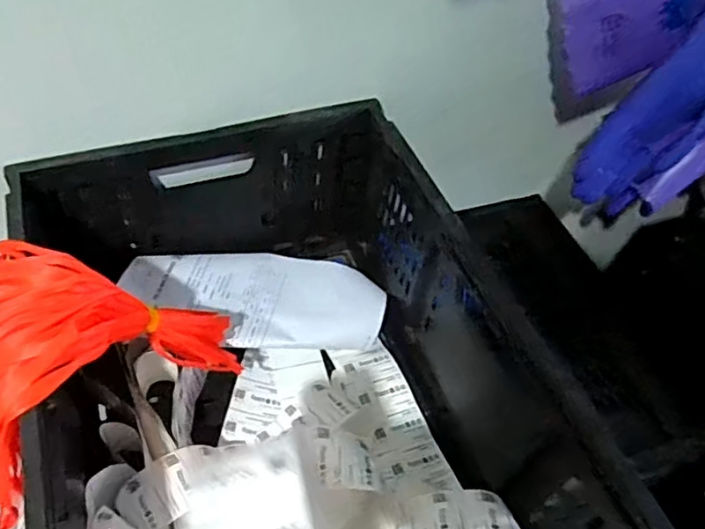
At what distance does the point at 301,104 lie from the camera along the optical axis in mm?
660

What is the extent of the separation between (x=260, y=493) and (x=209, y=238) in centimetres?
46.4

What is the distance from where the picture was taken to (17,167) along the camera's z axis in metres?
0.545

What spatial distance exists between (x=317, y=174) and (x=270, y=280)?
5.29 inches

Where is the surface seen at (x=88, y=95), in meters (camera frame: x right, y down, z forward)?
(-0.261, -0.167, 0.567)

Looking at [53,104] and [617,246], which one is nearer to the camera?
[53,104]

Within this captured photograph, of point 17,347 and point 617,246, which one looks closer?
point 17,347

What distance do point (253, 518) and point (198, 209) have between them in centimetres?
47.2

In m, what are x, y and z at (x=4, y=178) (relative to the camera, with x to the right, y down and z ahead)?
(-0.342, -0.087, 0.544)

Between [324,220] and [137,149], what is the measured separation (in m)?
0.236

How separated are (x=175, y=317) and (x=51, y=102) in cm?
23.9

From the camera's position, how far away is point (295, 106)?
0.659m

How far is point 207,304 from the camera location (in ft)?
2.165

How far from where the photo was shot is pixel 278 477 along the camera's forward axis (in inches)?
11.48

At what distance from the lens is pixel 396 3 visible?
2.040ft

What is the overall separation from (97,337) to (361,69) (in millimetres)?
396

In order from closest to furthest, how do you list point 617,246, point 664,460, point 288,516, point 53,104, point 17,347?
1. point 288,516
2. point 17,347
3. point 53,104
4. point 664,460
5. point 617,246

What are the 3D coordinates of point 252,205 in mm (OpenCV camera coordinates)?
(-121, -69, 700)

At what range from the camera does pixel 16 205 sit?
51.3cm

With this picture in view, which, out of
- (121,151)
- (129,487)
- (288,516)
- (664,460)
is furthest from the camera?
(664,460)

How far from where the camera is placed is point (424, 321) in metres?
0.647

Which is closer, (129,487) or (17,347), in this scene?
(17,347)

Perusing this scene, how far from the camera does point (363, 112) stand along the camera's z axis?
66.0cm
